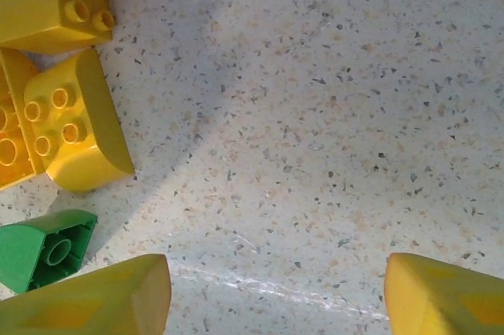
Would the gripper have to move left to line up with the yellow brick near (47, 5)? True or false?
true
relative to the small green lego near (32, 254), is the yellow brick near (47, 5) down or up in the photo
up
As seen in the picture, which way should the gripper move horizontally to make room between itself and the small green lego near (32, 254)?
right
